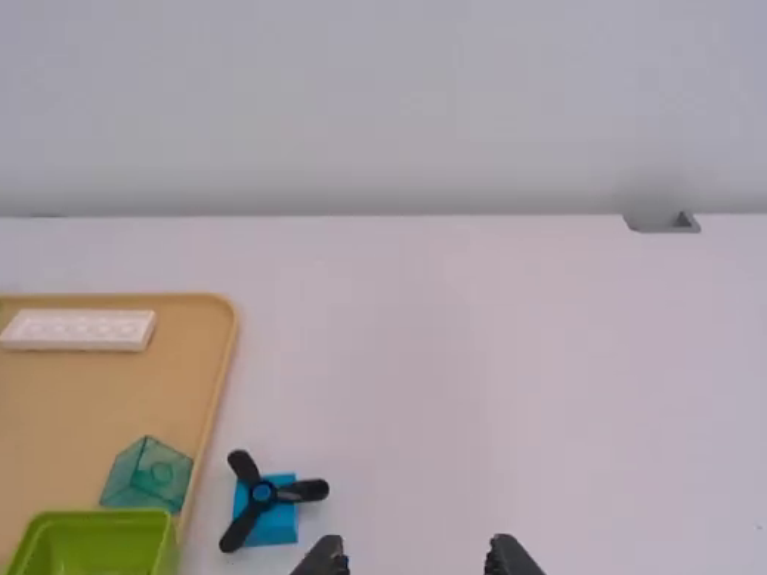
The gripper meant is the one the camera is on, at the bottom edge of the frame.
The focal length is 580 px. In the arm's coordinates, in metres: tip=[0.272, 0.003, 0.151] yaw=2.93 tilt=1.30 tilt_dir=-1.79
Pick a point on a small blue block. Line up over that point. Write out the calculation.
Small blue block: at (278, 526)
Where the gripper would land: below the picture
Gap right in the picture ≈ -0.067 m
Gap up in the picture ≈ 0.113 m
Picture right, in the arm's axes = (cos(yaw), sin(yaw)) = (cos(2.93), sin(2.93)) = (-0.978, 0.210)
Picture up, in the arm's axes = (-sin(yaw), cos(yaw)) = (-0.210, -0.978)
Move = gap right * picture right + gap up * picture up = -0.067 * (-0.978, 0.210) + 0.113 * (-0.210, -0.978) = (0.042, -0.125) m
New position = tip + move = (0.272, 0.003) + (0.042, -0.125) = (0.314, -0.122) m
Distance to move = sqrt(0.042^2 + (-0.125)^2) = 0.132 m
Lined up before moving (within 0.02 m)? 0.132 >= 0.02, so no
